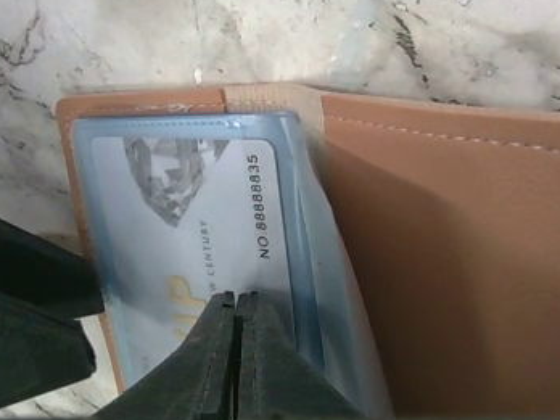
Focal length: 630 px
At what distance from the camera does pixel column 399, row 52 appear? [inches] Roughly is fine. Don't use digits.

five inches

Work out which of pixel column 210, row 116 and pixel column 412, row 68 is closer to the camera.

pixel column 412, row 68

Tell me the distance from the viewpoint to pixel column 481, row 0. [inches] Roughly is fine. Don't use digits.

four inches

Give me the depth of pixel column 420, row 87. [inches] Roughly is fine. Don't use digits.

five inches

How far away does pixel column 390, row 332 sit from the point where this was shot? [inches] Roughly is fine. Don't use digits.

five inches

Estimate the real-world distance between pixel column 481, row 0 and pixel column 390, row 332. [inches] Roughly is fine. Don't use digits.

three inches

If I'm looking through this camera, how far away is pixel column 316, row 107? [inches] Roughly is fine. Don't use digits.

five inches

